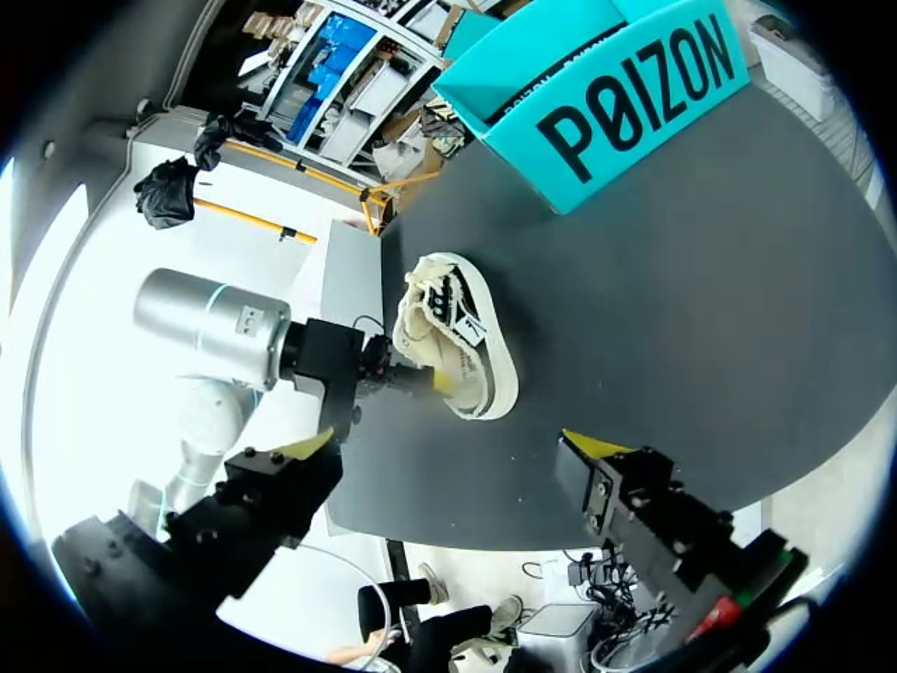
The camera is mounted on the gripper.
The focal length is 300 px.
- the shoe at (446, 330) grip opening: 115 mm
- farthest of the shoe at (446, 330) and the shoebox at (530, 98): The shoe
